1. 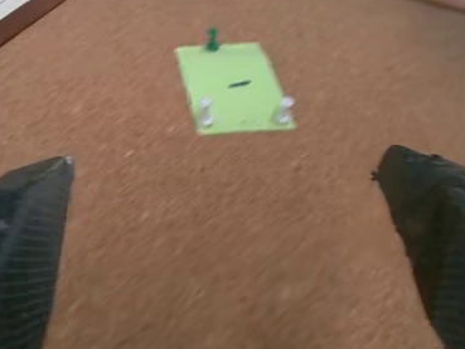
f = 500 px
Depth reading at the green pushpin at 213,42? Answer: 28.8 cm
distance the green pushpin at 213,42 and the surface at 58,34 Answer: 9.4 cm
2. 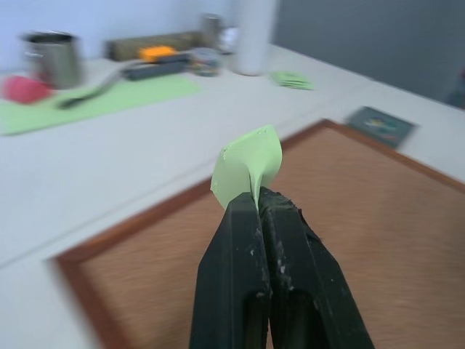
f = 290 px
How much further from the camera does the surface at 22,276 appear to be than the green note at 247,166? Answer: 10.4 cm
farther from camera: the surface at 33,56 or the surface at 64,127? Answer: the surface at 33,56
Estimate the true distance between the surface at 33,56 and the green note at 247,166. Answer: 48.9 cm
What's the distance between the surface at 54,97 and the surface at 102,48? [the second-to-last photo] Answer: 5.1 cm
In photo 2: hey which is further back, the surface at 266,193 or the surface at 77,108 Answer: the surface at 77,108
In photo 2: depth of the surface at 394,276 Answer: 23.3 cm
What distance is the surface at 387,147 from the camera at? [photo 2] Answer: 39.4 cm
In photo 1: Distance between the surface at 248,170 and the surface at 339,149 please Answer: 4.8 cm
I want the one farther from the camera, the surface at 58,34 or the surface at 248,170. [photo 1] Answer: the surface at 58,34
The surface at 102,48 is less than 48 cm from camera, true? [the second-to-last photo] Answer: yep
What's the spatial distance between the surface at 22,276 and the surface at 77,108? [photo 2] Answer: 28.5 cm
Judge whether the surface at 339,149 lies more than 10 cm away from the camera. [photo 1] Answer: yep
